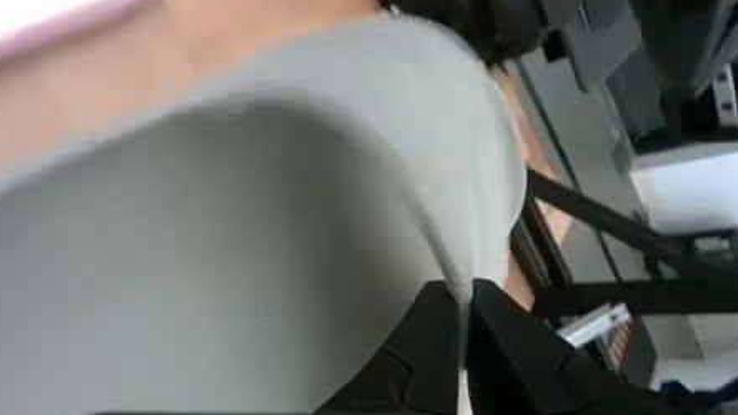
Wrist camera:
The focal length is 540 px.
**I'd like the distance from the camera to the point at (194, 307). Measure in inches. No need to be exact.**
Looks like 6 inches.

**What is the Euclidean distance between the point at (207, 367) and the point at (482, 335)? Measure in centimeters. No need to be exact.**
roughly 9 centimeters

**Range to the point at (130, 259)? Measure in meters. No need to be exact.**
0.14 meters.

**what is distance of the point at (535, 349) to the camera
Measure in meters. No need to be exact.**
Maybe 0.07 meters.

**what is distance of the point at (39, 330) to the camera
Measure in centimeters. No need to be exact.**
It's roughly 14 centimeters from the lens.

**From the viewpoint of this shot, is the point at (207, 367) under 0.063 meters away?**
No

